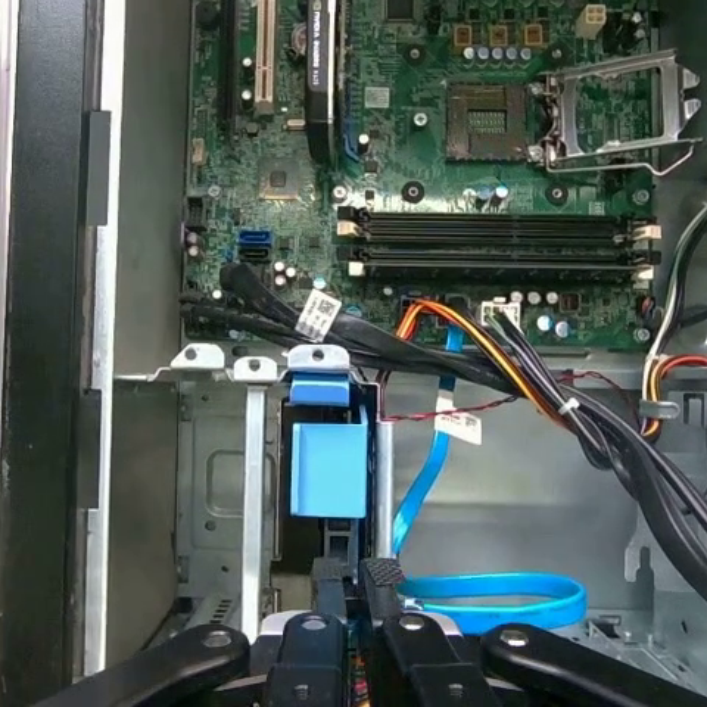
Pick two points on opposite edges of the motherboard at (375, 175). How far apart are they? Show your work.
Physical size ≈ 24.1 cm
Edge pixels: (187, 175), (650, 175)
Size in pixels = 650 − 187 = 463 px
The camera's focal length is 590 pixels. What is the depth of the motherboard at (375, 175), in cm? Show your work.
Depth = focal length × physical size ÷ size in pixels = 590 × 24.1 ÷ 463 = 30.7 cm
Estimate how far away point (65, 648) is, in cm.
14.9
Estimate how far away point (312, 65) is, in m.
0.241
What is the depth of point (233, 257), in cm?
30.6
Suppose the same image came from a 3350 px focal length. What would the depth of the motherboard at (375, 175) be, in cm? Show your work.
Depth = focal length × physical size ÷ size in pixels = 3350 × 24.1 ÷ 463 = 174.4 cm
